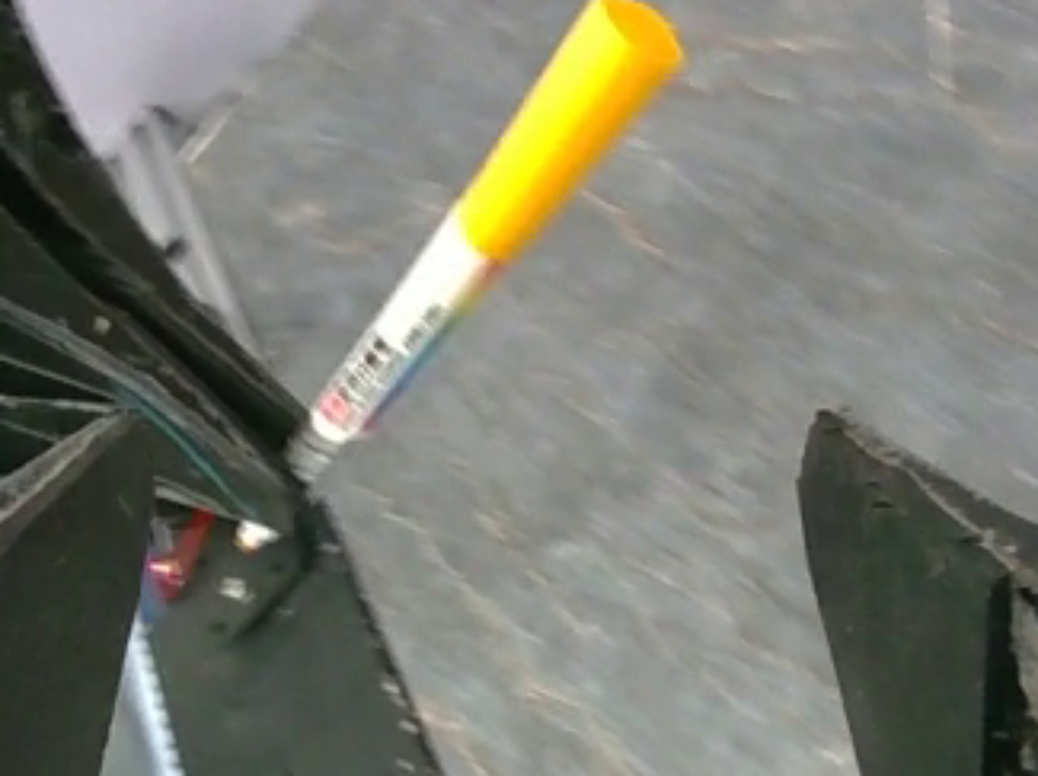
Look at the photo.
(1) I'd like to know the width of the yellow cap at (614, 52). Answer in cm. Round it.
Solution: 1 centimetre
